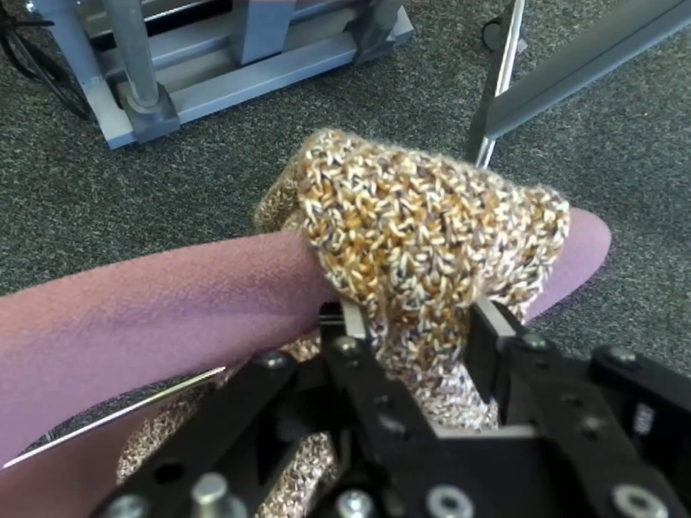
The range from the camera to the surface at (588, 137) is 114.0cm.
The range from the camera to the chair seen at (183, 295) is 14.6cm.
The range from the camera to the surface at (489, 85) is 94.3cm.
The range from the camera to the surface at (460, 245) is 15.4cm.
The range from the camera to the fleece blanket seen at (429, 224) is 15.5cm.
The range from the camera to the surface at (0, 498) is 40.2cm.
